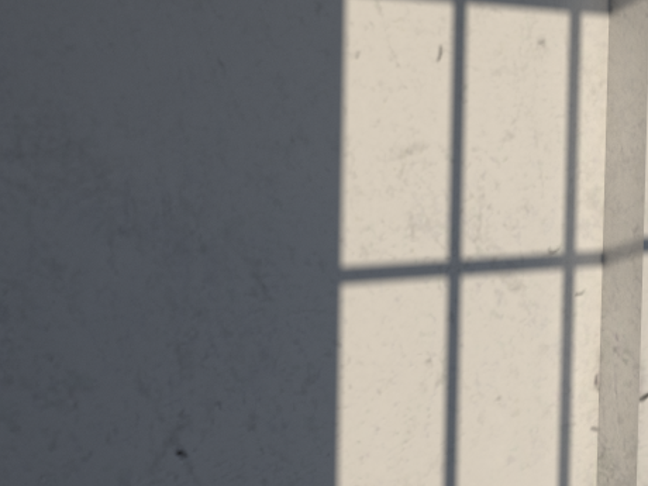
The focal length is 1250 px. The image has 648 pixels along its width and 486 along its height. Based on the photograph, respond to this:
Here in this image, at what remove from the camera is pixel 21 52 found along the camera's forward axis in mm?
2272

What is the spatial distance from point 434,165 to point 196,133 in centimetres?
60

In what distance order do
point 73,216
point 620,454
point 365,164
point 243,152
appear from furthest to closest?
point 620,454 → point 365,164 → point 243,152 → point 73,216

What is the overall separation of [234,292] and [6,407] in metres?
0.51

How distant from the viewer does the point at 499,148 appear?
290 cm

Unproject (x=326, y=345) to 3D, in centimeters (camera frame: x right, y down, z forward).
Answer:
(1, 22, 269)

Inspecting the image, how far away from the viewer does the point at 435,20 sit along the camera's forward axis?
2.77 meters

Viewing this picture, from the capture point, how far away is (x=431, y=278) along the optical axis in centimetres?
283

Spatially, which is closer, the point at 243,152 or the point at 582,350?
the point at 243,152

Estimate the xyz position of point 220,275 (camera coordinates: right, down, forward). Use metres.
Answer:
(-0.21, 0.06, 2.54)

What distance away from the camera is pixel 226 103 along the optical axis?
2.51m

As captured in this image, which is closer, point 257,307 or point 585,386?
point 257,307

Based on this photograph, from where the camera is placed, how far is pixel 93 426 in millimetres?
2418

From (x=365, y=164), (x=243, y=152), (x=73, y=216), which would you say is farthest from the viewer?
(x=365, y=164)

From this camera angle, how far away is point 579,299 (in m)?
3.08

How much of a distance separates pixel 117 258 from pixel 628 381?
135cm

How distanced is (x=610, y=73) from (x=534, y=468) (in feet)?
3.23

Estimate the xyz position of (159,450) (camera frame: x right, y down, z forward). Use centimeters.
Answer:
(-32, 41, 250)

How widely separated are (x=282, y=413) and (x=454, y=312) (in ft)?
1.61

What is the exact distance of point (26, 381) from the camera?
2337 mm

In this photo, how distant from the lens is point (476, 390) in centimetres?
293

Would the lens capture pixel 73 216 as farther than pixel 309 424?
No

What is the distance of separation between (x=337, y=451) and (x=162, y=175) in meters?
0.74
